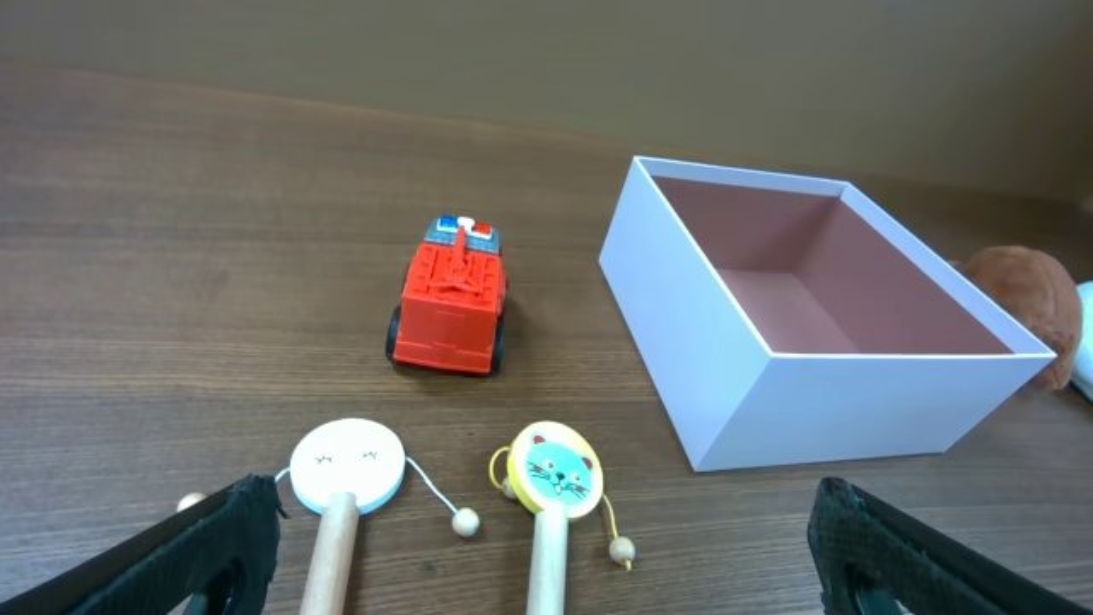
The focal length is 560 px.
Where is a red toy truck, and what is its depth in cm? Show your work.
Position in the image: (446, 333)
Endpoints: (441, 367), (465, 217)
Span in the image = √((465 − 441)² + (367 − 217)²) = 152 px
Real span ≈ 8.3 cm
Depth = focal length × real span / span in the image = 560 × 8.3 / 152 = 30.6 cm
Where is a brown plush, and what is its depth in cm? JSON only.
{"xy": [1027, 281], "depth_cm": 40.2}
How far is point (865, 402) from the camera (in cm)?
28.8
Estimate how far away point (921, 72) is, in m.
0.657
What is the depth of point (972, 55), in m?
0.653
